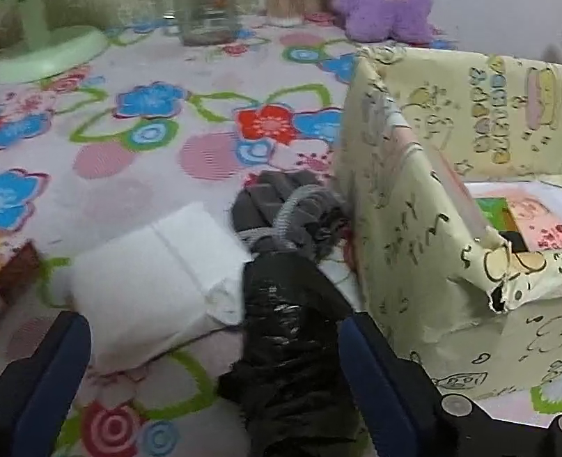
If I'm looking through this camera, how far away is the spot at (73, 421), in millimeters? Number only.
162
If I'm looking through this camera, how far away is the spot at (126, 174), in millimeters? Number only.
295
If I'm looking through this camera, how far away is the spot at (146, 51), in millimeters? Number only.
491
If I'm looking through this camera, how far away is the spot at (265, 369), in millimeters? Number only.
158
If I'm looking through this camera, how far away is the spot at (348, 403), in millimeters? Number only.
148
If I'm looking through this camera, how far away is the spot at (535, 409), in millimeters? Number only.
166
